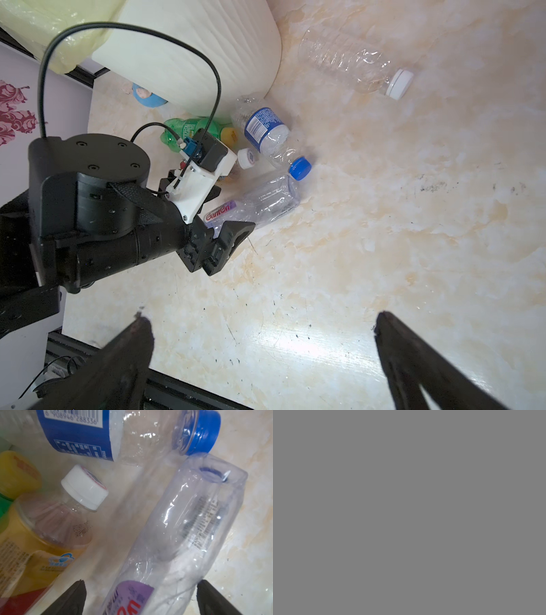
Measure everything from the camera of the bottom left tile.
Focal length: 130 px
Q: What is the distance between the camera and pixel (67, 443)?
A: 89 millimeters
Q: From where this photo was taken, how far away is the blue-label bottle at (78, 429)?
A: 80 millimeters
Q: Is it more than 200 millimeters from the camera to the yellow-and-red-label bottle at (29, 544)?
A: no
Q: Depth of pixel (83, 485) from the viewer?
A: 89 millimeters
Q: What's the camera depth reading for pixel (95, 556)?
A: 138 millimeters
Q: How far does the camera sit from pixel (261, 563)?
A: 130 millimeters
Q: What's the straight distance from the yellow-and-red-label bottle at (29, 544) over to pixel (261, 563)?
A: 197 millimeters
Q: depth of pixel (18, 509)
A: 84 millimeters
